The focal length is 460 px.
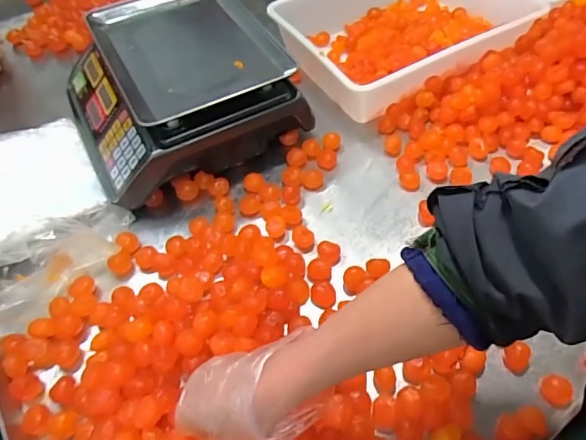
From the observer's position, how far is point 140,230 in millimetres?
660

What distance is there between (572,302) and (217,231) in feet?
1.515

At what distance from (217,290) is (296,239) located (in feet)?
0.409

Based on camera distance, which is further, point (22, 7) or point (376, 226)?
point (22, 7)

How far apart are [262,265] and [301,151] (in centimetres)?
21.8

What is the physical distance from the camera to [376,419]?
0.477m

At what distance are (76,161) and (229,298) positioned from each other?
348 mm

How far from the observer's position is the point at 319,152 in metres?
0.724

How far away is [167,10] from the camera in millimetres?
776

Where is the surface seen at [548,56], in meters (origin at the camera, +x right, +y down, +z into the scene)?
(0.428, -0.275, 0.752)

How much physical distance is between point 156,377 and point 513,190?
16.22 inches

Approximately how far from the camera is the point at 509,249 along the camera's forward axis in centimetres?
29.6

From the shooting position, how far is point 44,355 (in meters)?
0.542

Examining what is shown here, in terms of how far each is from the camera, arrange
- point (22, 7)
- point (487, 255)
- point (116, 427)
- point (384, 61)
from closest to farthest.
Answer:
1. point (487, 255)
2. point (116, 427)
3. point (384, 61)
4. point (22, 7)

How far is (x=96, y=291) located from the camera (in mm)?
608

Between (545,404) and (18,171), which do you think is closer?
(545,404)

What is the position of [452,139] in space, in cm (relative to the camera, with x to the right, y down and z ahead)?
(25.1, -12.6, 71.0)

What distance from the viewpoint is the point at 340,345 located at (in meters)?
0.354

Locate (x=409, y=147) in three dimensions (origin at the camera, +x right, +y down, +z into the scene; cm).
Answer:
(18.3, -11.4, 71.1)

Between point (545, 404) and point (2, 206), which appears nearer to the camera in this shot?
point (545, 404)

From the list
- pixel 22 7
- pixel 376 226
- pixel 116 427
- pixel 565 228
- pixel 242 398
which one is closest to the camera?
pixel 565 228

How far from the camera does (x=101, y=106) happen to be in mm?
732

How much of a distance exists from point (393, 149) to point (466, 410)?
1.299 feet
